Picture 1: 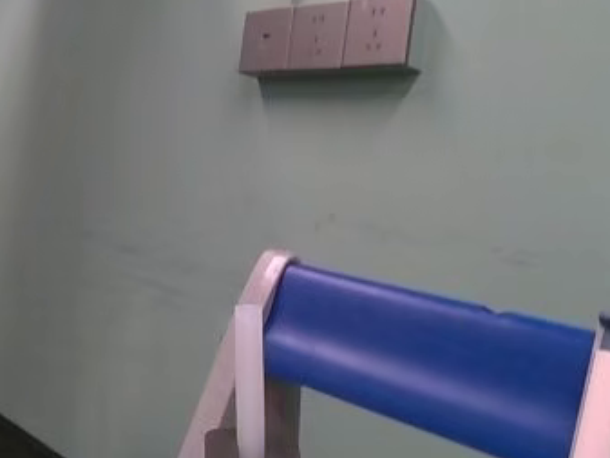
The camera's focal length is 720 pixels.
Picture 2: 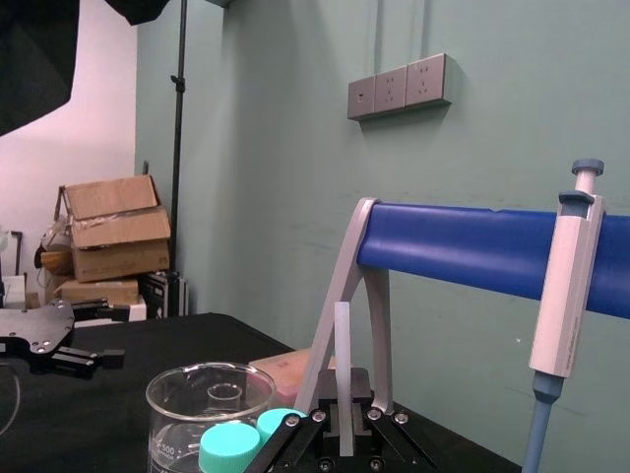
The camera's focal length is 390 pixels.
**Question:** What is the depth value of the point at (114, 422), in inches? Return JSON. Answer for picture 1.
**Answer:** {"answer_in": 45.0}

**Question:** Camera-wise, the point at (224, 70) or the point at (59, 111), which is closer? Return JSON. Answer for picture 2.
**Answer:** {"answer": "point at (224, 70)"}

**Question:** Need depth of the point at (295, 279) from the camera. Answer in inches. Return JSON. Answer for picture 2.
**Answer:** {"answer_in": 46.4}

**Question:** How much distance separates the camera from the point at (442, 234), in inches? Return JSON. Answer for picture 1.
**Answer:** {"answer_in": 32.0}

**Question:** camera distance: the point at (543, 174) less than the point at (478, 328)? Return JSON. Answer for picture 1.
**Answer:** {"answer": false}

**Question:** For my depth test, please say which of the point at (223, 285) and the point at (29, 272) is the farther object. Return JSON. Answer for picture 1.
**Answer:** {"answer": "point at (29, 272)"}

